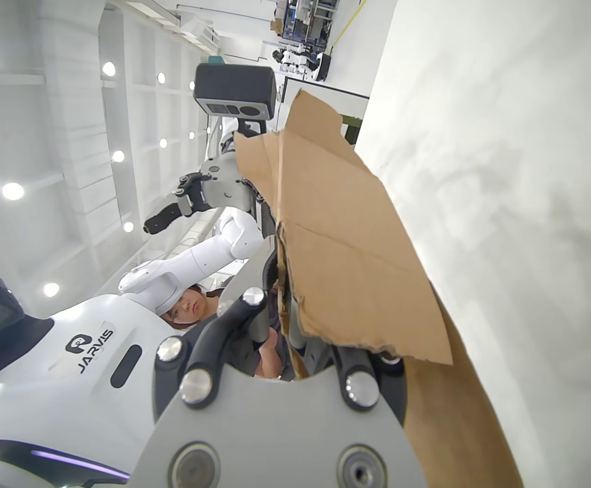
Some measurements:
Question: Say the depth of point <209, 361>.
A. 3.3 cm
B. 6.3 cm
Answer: B

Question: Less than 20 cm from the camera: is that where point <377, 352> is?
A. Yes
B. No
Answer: A

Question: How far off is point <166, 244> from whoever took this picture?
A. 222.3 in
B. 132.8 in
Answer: A

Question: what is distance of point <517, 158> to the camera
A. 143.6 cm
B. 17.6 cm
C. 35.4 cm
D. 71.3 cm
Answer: B

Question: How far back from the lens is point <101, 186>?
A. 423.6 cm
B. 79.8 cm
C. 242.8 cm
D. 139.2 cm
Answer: A

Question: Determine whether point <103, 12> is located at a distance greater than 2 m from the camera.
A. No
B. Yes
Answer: B

